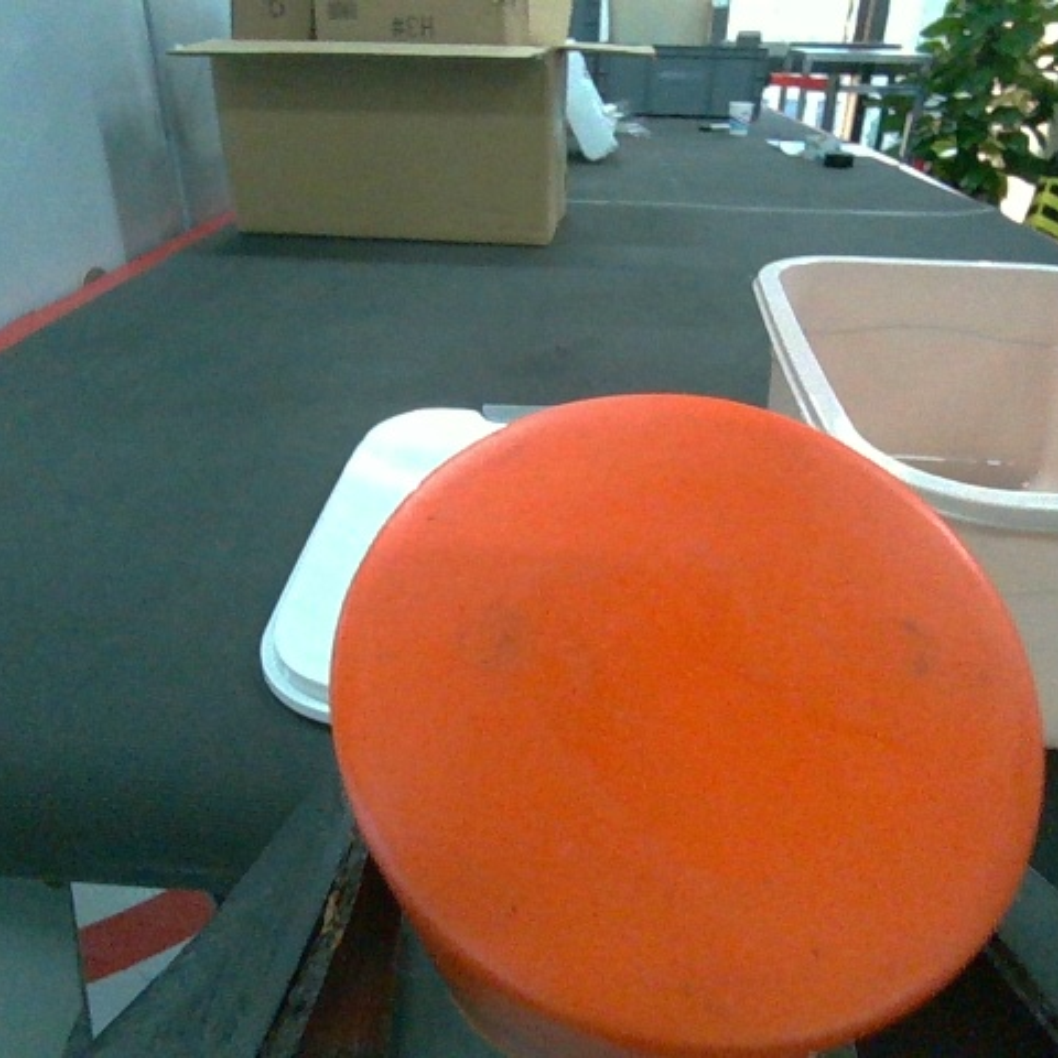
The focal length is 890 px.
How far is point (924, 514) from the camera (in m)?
0.07
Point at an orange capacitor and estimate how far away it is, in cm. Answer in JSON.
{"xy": [693, 739], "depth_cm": 6.1}
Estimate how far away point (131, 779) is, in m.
0.40
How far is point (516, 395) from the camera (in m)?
0.78
